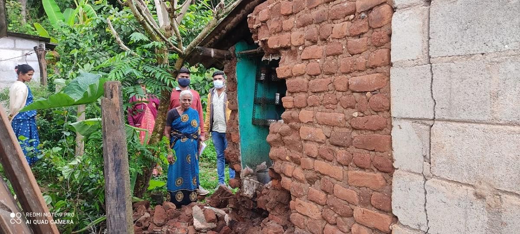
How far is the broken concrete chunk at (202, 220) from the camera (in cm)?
421.5
